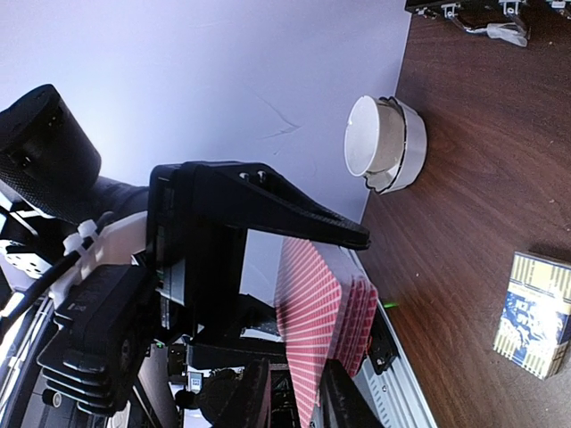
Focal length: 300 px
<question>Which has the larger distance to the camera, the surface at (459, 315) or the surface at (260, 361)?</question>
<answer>the surface at (459, 315)</answer>
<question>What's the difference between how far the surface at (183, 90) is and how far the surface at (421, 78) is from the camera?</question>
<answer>9.1 cm</answer>
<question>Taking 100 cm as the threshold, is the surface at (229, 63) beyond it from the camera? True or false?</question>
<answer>false</answer>
